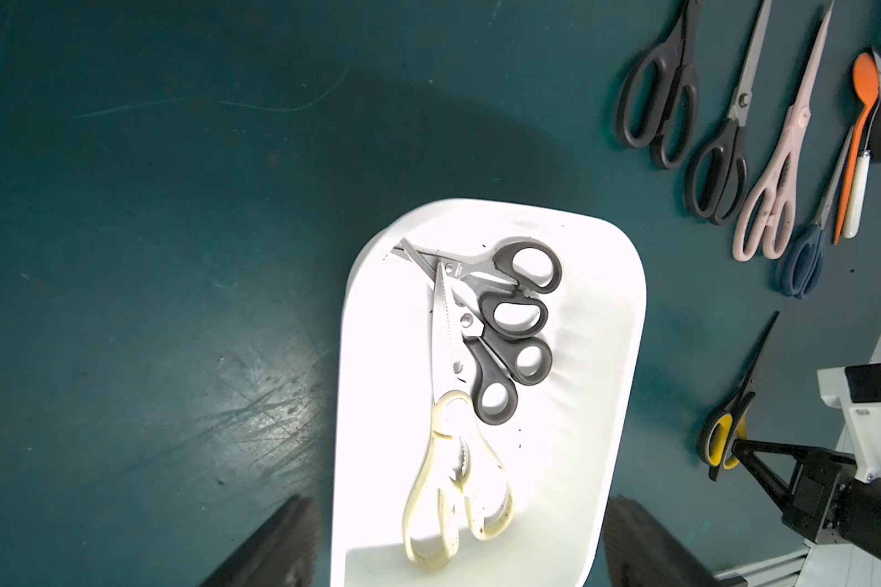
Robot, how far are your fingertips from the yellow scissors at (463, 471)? 0.157 metres.
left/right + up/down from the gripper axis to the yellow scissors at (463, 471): Move the gripper 0.001 metres left and 0.111 metres down.
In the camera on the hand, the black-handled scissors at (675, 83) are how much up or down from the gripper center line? Move 0.105 metres up.
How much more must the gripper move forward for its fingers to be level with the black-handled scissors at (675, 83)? 0.227 metres or so.
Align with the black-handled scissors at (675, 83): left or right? That's right.
